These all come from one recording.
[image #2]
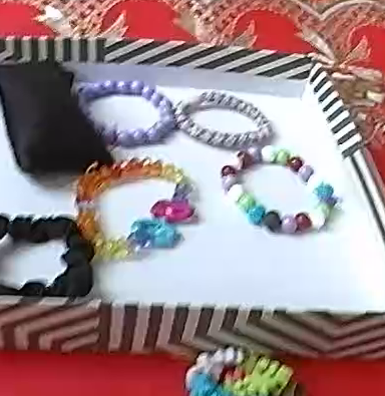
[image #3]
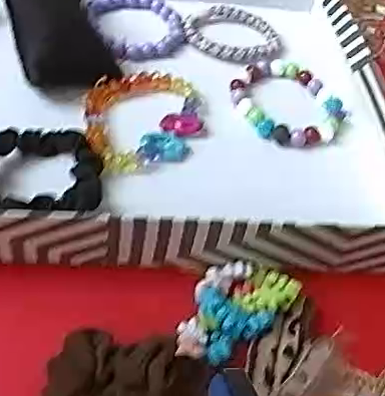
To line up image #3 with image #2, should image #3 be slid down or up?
down

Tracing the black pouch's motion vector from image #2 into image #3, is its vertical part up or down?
up

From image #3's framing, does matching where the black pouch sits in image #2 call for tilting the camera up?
yes

